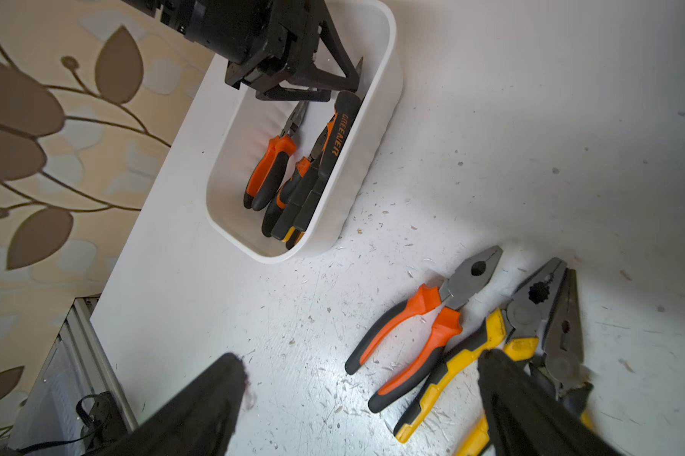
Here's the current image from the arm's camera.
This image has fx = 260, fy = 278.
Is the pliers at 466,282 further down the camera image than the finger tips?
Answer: No.
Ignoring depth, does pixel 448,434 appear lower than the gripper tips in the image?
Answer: Yes.
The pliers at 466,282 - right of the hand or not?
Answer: Yes.
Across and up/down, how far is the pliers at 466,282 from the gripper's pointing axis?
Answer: You'd move 0.083 metres right and 0.038 metres down.
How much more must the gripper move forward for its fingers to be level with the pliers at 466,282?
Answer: 0.096 metres more.
